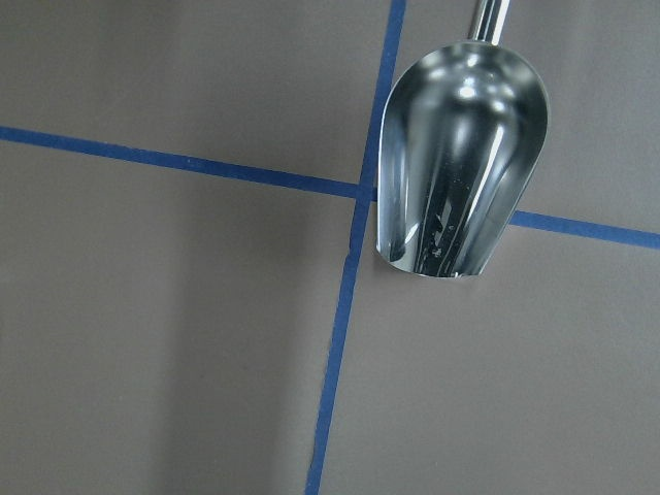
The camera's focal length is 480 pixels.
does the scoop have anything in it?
no, the scoop is empty.
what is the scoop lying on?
it's lying on a flat grey-brown surface marked with blue lines.
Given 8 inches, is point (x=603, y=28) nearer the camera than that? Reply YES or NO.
NO
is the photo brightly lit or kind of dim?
it's kind of dim, with a dull greyish look.
